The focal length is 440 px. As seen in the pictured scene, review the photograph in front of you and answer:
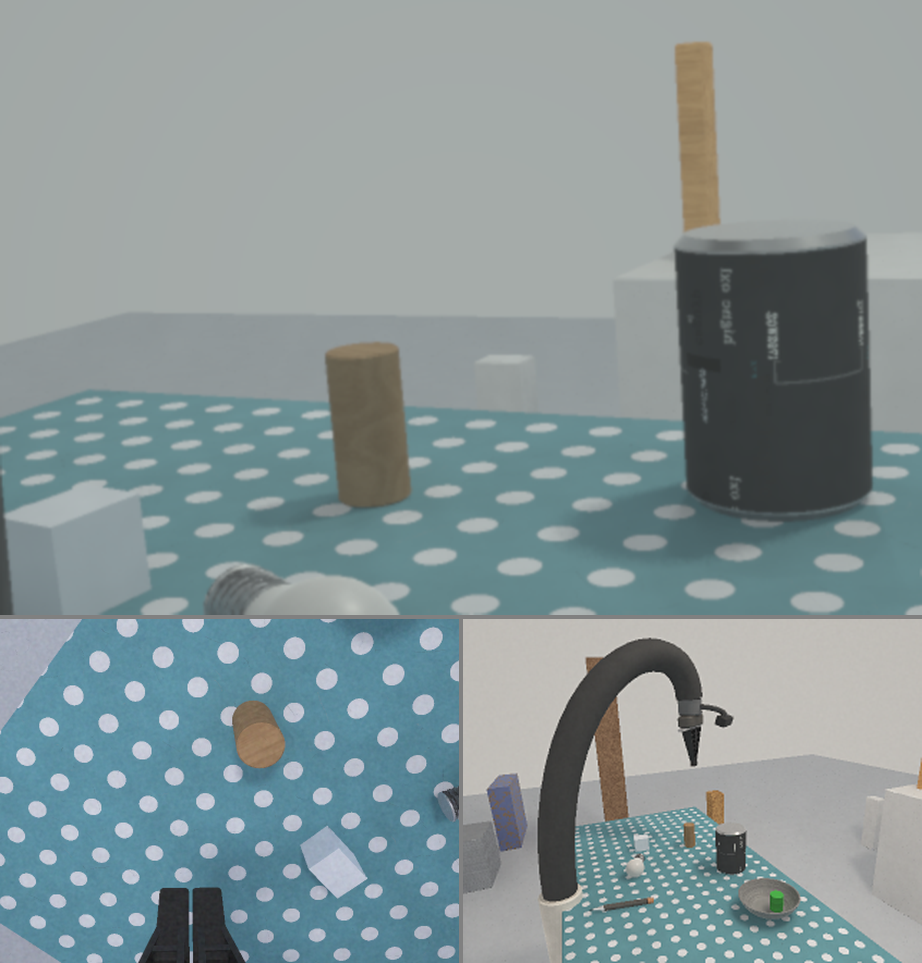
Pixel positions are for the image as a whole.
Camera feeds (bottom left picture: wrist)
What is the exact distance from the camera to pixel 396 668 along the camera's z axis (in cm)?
34.0

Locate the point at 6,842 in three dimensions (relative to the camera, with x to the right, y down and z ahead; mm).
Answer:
(-206, 48, 392)

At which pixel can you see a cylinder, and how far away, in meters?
[258,735], 0.288 meters

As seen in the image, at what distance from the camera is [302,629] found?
0.325m

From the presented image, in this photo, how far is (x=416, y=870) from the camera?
0.418 m

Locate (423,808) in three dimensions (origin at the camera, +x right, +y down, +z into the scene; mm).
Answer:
(165, 15, 392)

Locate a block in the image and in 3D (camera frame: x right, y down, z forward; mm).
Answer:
[333,862], at (83, 57, 367)

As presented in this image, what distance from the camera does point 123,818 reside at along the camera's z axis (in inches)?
15.18

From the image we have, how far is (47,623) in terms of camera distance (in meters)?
1.035

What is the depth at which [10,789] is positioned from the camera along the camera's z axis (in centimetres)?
36.9

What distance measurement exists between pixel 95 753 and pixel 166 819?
0.086m

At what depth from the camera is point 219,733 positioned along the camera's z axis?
356mm

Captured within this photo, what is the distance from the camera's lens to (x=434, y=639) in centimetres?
33.3
